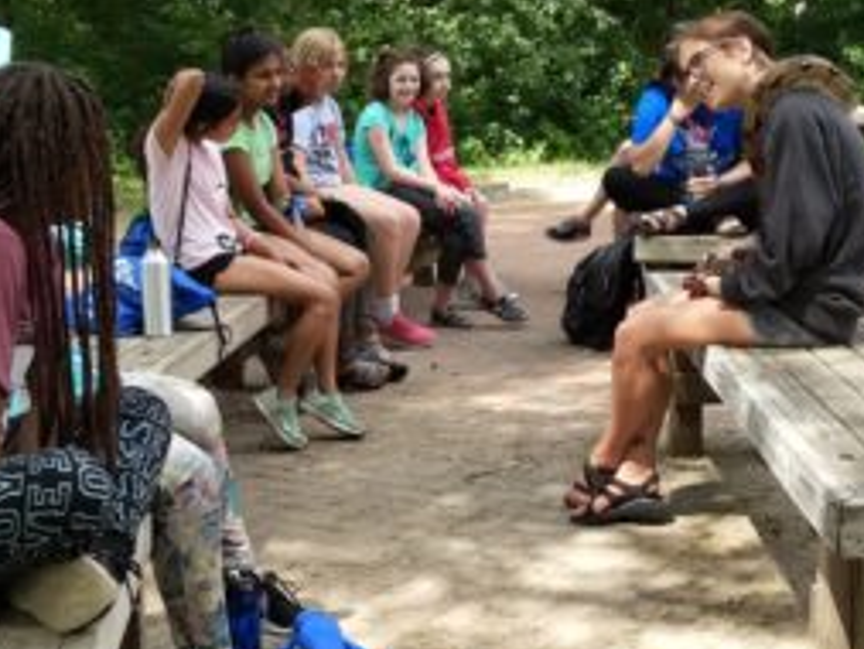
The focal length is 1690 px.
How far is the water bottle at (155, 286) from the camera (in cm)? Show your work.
Opposite edges: (155, 246), (158, 337)
True span: about 29.5 cm
Apparent span = sqrt((158 - 155)^2 + (337 - 246)^2) = 91 px
Depth = focal length * true span / apparent span = 1690 * 29.5 / 91 = 547.9 cm
